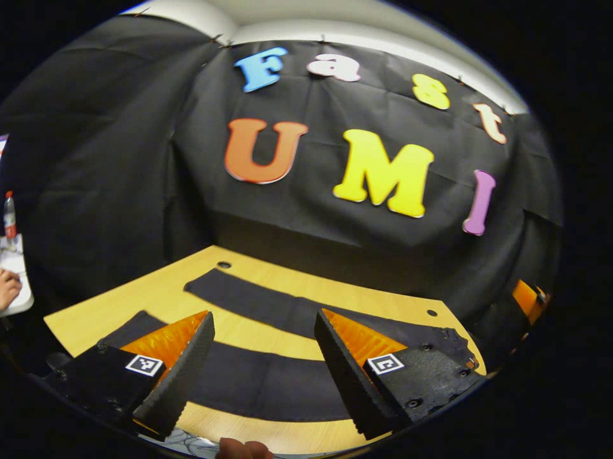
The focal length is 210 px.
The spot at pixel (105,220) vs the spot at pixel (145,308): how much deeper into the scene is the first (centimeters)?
20.9 centimetres behind.
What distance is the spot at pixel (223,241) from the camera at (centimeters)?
Roughly 83.9 centimetres.
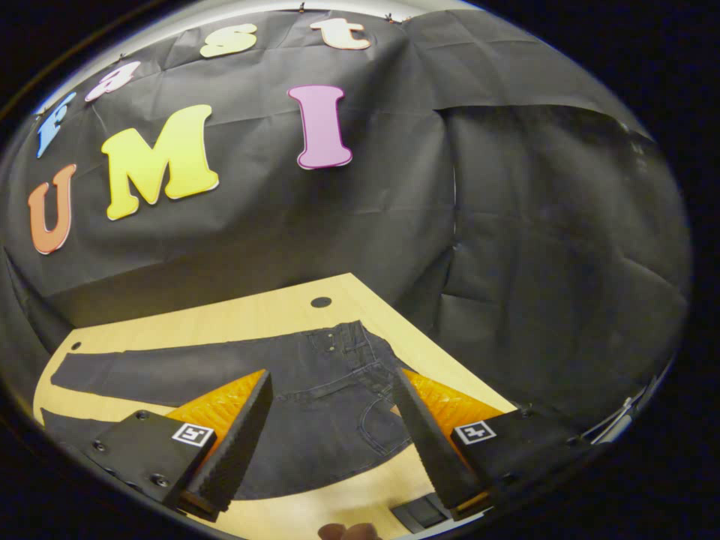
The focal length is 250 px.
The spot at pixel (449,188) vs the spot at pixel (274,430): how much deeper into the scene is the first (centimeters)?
58.4 centimetres behind.
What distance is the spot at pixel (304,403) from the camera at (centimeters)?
Roughly 26.5 centimetres.
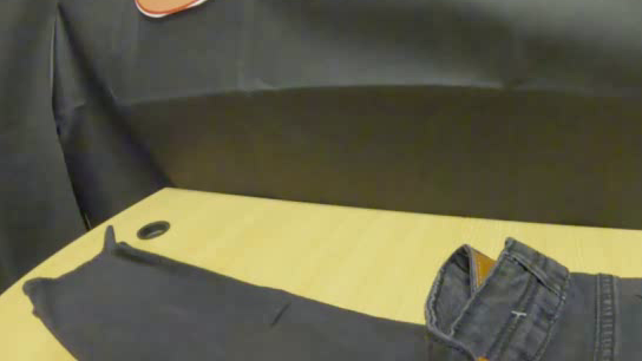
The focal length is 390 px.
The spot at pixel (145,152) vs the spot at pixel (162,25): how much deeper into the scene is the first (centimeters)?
28.7 centimetres behind.
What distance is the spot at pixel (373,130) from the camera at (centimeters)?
Roughly 47.7 centimetres.
